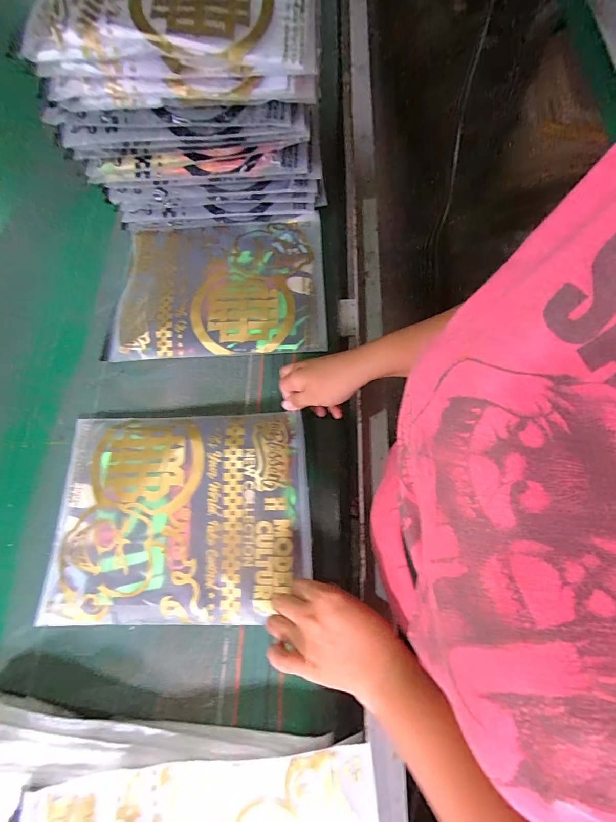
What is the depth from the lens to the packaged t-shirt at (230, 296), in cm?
56.6
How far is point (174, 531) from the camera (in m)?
0.436
